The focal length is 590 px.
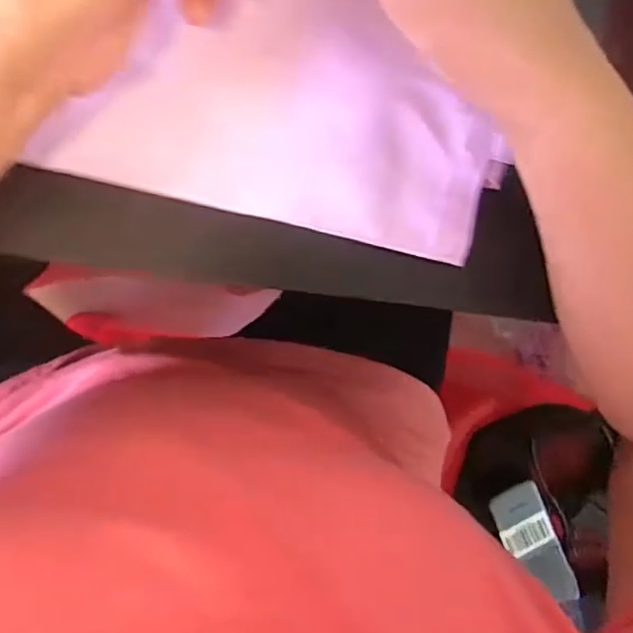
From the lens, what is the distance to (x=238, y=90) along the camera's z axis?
28.5 cm

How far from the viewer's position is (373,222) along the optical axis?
29.4 centimetres

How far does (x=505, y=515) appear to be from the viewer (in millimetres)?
568

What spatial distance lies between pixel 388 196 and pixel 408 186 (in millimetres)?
11

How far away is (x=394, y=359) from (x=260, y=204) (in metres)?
0.299

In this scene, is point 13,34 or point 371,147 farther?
point 371,147

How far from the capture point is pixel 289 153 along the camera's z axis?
0.292 metres

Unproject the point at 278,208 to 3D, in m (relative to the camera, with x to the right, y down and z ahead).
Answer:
(-0.019, -0.054, 0.296)

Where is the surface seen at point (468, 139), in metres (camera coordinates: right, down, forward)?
(0.074, -0.085, 0.285)

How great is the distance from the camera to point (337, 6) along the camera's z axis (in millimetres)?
272

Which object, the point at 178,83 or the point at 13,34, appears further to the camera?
the point at 178,83

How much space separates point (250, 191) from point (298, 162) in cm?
2.8

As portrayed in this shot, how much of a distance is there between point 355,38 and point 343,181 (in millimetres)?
65

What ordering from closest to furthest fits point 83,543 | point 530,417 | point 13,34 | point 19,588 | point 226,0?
point 13,34
point 19,588
point 83,543
point 226,0
point 530,417

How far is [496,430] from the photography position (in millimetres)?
596

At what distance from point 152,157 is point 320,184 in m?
0.082

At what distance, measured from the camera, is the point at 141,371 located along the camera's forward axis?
1.289 ft

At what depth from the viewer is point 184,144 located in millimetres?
286

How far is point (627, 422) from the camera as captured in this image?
0.302 metres

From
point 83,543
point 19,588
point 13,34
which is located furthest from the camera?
point 83,543

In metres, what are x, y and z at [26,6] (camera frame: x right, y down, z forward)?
(-0.086, -0.092, 0.175)

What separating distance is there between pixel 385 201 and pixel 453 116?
0.165 ft

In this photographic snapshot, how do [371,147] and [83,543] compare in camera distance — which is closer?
[83,543]
